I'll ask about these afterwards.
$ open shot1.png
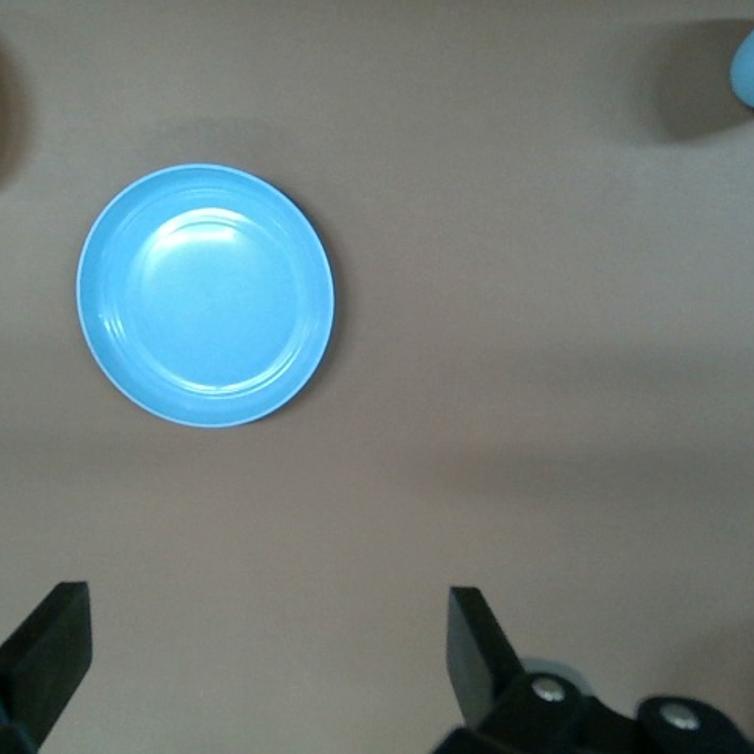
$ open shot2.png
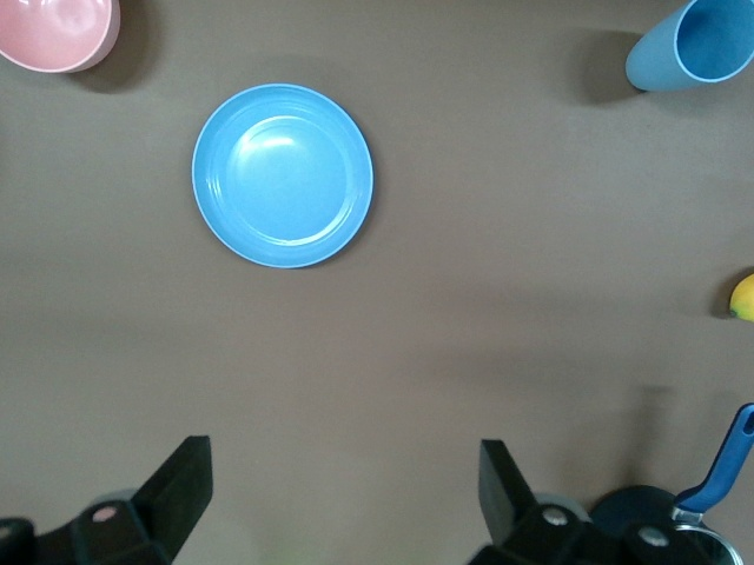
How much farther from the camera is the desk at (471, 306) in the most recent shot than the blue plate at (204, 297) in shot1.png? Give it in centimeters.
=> 8.3
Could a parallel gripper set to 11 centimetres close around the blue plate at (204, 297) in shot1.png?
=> no
